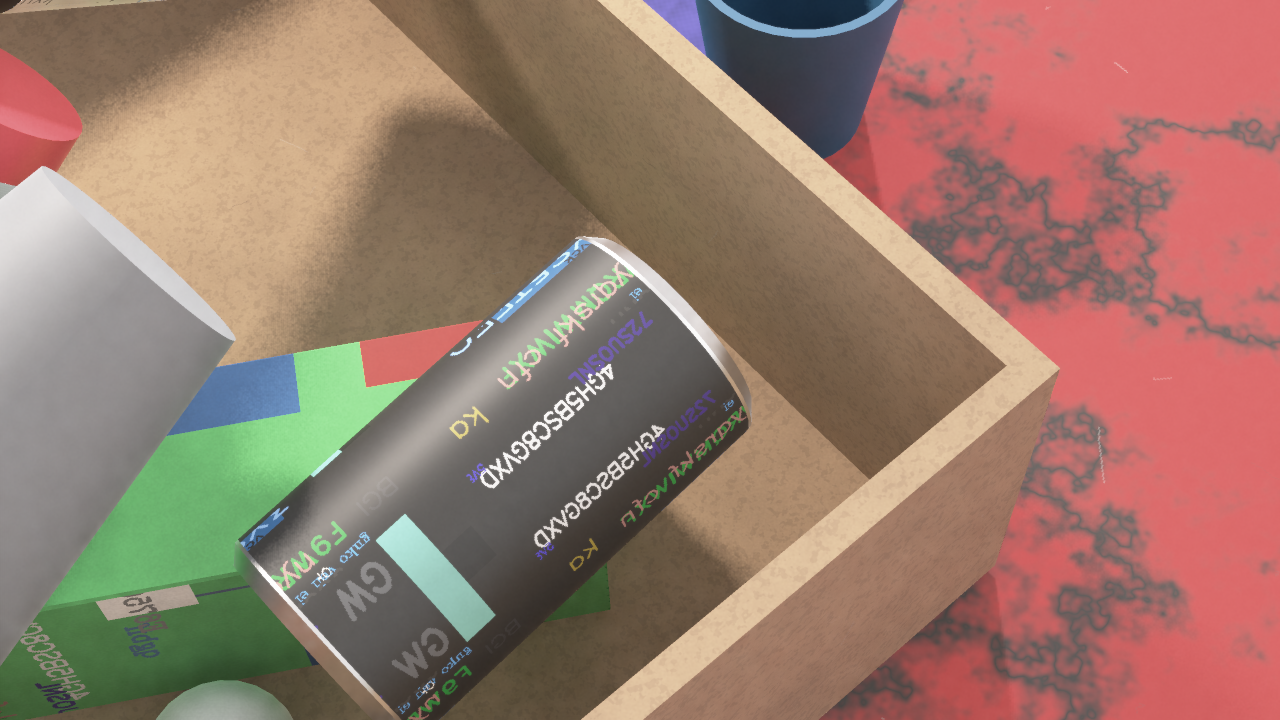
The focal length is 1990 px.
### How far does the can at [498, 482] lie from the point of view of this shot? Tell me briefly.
The camera is separated from the can at [498, 482] by 46.7 cm.

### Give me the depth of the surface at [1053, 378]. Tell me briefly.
Seen from the camera, the surface at [1053, 378] lies at a depth of 49.5 cm.

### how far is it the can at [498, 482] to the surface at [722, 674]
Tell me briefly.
Measured in 3D, the distance from the can at [498, 482] to the surface at [722, 674] is 7.0 cm.

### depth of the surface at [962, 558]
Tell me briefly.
The distance from the camera to the surface at [962, 558] is 56.1 cm.

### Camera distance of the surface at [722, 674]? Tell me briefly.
The range from the camera to the surface at [722, 674] is 47.0 cm.

